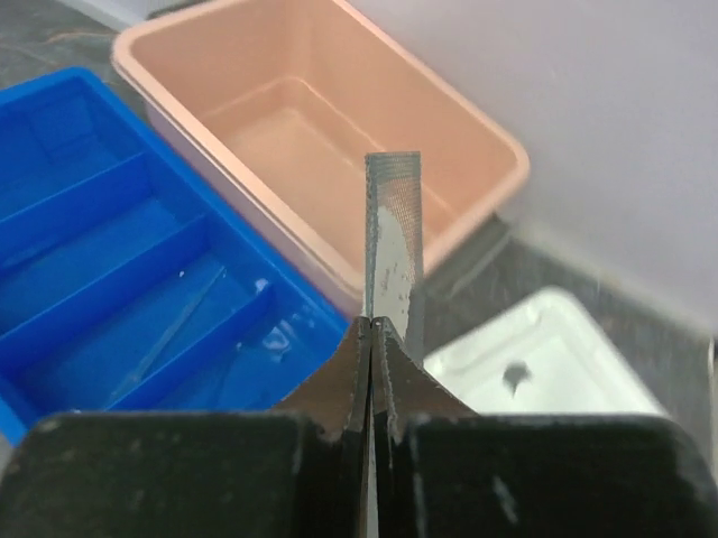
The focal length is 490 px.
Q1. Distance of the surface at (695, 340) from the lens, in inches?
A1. 21.5 in

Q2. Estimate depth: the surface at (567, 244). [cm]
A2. 56.3 cm

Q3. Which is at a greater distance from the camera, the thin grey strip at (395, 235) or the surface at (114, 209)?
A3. the surface at (114, 209)

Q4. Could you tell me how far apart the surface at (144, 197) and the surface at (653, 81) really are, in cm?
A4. 46.2 cm

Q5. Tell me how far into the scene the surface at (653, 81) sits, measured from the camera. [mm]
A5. 396 mm

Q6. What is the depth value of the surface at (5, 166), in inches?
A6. 16.7 in

